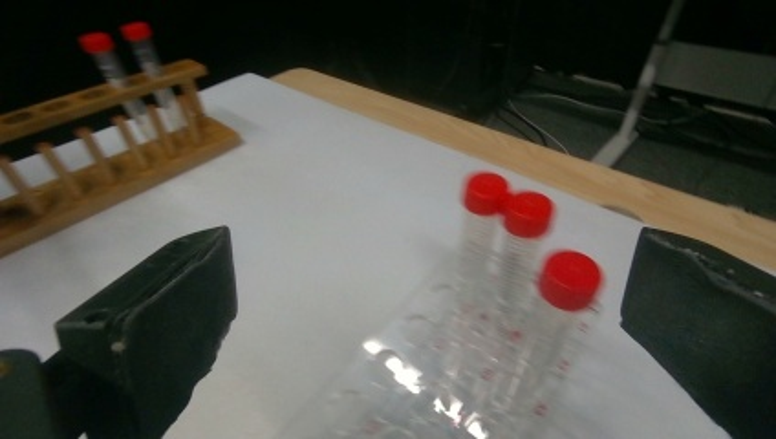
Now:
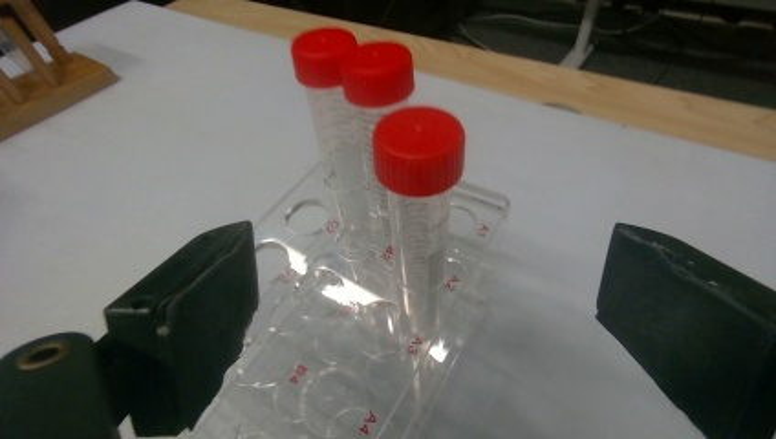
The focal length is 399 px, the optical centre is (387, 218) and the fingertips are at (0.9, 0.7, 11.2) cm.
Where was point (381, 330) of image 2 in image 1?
[492, 389]
